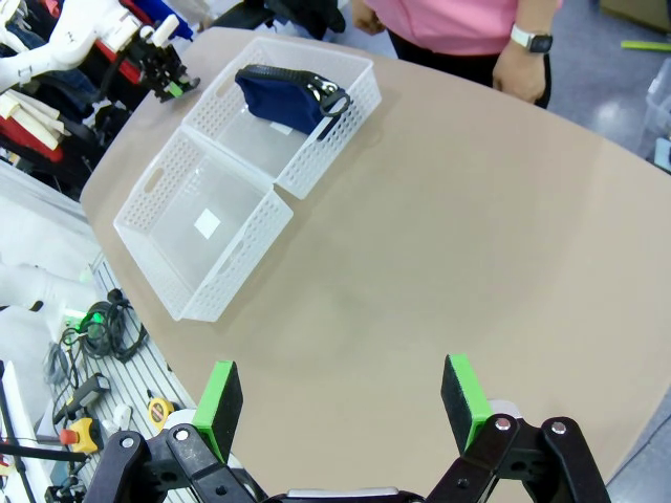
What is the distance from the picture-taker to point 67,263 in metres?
1.749

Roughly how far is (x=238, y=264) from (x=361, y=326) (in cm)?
18.1

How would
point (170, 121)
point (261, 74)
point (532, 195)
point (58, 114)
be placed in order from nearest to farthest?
point (532, 195), point (261, 74), point (170, 121), point (58, 114)

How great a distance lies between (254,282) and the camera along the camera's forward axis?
51.5 centimetres

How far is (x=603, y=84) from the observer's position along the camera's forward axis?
1259 mm

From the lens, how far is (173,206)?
0.648 meters

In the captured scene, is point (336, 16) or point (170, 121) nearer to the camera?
point (170, 121)

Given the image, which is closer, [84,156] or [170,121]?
[170,121]

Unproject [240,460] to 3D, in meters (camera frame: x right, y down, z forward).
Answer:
(-0.123, 0.261, 0.435)

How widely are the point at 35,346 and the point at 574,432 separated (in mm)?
1658

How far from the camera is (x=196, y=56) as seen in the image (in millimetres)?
841

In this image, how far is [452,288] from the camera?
39.8 centimetres

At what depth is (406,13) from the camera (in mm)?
554

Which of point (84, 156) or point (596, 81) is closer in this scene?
point (596, 81)

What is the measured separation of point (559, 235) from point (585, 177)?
0.270 ft

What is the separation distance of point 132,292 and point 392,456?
0.528 m

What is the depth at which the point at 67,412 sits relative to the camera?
752mm

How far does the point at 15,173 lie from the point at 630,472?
300.2cm

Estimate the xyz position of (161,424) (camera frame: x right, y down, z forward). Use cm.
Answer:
(-32.7, 31.3, 62.0)

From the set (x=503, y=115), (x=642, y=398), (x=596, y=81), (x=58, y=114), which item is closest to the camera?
(x=642, y=398)

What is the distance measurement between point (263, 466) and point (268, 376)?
11.7cm

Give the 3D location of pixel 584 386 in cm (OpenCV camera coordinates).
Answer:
(24.5, 12.6, 30.5)

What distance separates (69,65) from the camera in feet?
1.829
